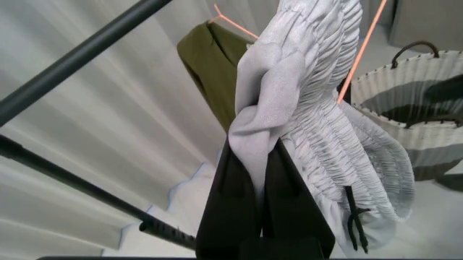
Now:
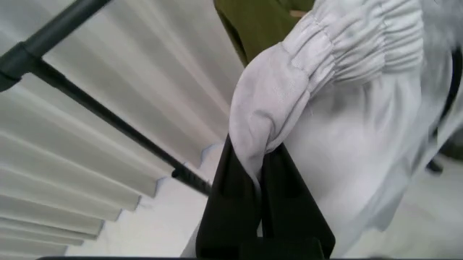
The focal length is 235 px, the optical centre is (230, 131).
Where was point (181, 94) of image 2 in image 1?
[143, 137]
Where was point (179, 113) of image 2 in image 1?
[142, 156]
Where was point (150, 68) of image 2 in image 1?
[109, 115]
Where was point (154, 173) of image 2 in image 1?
[117, 222]
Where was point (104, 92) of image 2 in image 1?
[59, 142]
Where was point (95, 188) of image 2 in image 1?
[47, 250]
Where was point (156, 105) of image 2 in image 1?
[117, 150]
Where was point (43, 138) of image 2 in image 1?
out of view
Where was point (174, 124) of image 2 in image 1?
[138, 167]
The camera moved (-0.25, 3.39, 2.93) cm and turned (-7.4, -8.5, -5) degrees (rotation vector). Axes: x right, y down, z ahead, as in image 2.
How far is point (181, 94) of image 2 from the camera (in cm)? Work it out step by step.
Same point in image 1: (143, 137)
Lens distortion: small
Corrected for the turn = (143, 137) rotated by (7.4, 8.5, 5) degrees = (182, 101)
Disparity in y = 101 − 94 = 7 px, too small to triangulate
Depth by eye ≈ 123.2 cm
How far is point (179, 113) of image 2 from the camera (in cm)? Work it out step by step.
Same point in image 1: (142, 156)
Lens distortion: small
Corrected for the turn = (142, 156) rotated by (7.4, 8.5, 5) degrees = (180, 119)
Disparity in y = 119 − 113 = 6 px, too small to triangulate
Depth by eye ≈ 132.3 cm
